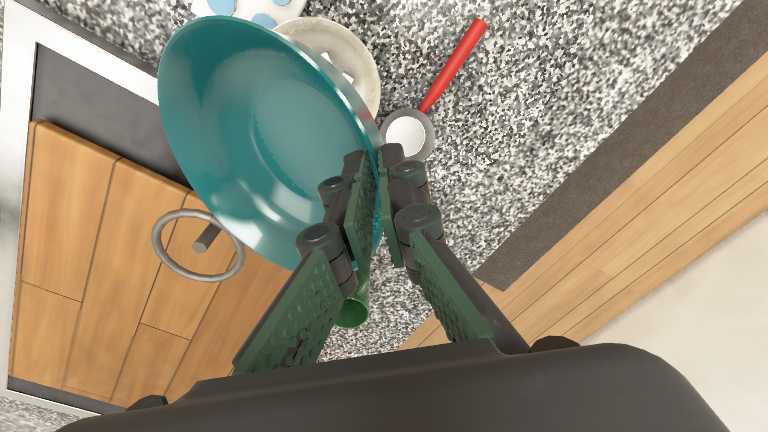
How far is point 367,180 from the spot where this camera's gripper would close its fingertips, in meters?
0.007

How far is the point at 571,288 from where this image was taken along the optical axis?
6.394ft

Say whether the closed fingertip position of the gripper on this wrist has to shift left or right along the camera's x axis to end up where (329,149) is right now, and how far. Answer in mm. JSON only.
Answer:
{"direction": "left", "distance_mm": 36}

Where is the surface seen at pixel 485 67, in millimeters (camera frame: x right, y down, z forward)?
(152, -222, 503)

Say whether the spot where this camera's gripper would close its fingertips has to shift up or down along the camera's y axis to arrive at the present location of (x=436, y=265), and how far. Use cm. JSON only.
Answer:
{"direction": "down", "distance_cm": 3.0}

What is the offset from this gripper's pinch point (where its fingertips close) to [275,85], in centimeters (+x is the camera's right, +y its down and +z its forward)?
(-7.1, -7.3, 6.2)

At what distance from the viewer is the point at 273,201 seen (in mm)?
293

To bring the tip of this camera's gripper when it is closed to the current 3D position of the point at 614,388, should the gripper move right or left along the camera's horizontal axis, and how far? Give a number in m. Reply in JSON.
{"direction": "right", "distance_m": 0.029}

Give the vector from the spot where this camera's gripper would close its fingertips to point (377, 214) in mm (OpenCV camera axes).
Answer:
(-1, 16, 63)

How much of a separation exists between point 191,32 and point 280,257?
166mm

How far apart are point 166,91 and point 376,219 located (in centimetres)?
16.4

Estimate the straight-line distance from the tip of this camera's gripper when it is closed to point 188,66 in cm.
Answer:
15.3

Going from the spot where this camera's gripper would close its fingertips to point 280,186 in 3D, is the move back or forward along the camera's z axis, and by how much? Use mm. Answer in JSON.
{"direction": "forward", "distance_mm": 118}

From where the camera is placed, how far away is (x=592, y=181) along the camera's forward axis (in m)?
1.578

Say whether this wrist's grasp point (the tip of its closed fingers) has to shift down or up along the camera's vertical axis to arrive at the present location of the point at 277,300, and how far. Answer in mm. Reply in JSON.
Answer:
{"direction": "down", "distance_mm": 40}

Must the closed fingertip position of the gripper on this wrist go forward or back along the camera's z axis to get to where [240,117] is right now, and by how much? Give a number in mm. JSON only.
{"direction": "forward", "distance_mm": 90}

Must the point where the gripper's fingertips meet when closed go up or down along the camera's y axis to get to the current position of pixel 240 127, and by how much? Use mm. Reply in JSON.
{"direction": "up", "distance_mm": 53}

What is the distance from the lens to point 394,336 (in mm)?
813

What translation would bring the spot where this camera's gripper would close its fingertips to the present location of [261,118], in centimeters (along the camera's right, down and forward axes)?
(-8.9, -5.7, 8.6)

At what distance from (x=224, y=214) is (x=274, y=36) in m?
0.169
